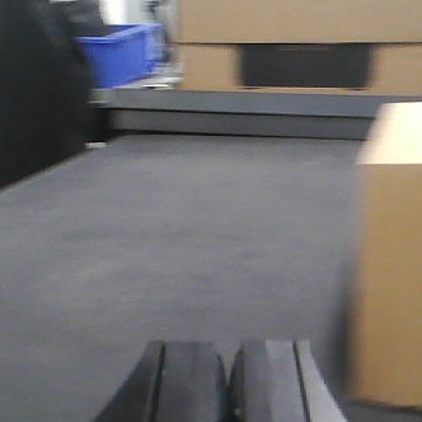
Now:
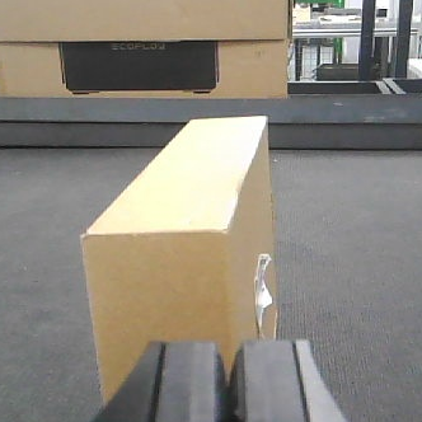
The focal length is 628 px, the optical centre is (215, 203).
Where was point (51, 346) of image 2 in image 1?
[267, 274]
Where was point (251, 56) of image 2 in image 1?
[407, 58]
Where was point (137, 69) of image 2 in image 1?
[301, 68]
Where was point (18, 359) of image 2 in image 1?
[244, 280]
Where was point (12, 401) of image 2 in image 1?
[248, 304]
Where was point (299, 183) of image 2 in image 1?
out of view
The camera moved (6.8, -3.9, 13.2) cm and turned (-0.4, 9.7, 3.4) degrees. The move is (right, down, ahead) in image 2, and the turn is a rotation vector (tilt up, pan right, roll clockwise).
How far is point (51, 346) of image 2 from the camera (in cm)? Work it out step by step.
In image 1: (267, 274)
Lens distortion: small
With the camera's turn undone = (267, 274) rotated by (0.4, -9.7, -3.4) degrees = (164, 269)
Parallax in x = 164 - 51 = 113 px
Pixels from centre = 164 - 215 = -51 px
Depth = (focal length × move right - pixels from centre × move ahead) / parallax = (628 × 6.8 - (-51) × 13.2) / 113 = (4270.4 - (-673.2)) / 113 = 4943.6 / 113 = 43.7 cm
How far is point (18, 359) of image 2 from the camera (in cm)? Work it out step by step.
In image 1: (244, 280)
Lens distortion: small
With the camera's turn undone = (244, 280) rotated by (0.4, -9.7, -3.4) degrees = (142, 277)
Parallax in x = 142 - 18 = 124 px
Pixels from centre = 142 - 215 = -73 px
Depth = (focal length × move right - pixels from centre × move ahead) / parallax = (628 × 6.8 - (-73) × 13.2) / 124 = (4270.4 - (-963.6)) / 124 = 5234 / 124 = 42.2 cm
